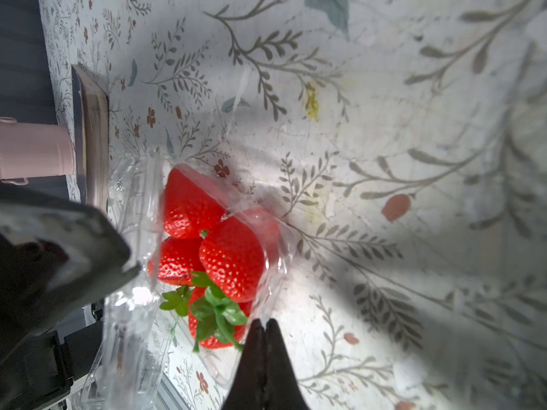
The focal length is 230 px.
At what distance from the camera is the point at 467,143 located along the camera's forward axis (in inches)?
2.81

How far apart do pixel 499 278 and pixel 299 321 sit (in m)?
0.09

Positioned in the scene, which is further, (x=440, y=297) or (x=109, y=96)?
(x=109, y=96)

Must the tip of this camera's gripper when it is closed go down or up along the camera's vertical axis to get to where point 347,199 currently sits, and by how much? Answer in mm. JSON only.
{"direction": "up", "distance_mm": 52}

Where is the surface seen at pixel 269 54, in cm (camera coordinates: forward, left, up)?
(11.1, 0.2, 6.9)

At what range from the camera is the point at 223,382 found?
180 millimetres

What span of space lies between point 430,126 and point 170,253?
0.14 meters

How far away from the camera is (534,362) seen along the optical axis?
7.0cm

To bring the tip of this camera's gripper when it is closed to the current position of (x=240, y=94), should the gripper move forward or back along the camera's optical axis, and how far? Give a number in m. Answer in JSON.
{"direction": "forward", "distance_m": 0.031}

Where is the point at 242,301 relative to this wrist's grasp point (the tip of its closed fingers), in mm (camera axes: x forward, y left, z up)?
(17, 13, 5)

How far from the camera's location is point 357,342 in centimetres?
10.5

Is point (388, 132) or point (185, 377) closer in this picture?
point (388, 132)

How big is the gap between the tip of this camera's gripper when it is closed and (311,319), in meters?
0.03

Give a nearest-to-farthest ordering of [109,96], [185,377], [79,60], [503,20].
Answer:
[503,20]
[185,377]
[109,96]
[79,60]

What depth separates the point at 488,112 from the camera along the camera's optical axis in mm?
67

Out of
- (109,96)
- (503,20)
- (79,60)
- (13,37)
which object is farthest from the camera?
(13,37)

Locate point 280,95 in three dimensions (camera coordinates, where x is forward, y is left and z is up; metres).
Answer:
(0.111, -0.003, 0.050)

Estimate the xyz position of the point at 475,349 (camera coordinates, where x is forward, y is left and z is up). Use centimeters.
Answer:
(7.8, -6.6, -4.4)

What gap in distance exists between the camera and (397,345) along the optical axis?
0.09 m

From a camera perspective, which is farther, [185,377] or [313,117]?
[185,377]

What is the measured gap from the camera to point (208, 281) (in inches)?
5.11

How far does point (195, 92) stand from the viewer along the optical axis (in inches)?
6.03

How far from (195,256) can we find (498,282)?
0.13 m

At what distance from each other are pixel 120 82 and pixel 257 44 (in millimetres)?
195

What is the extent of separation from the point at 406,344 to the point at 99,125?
1.120ft

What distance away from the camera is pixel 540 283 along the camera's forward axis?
0.218 ft
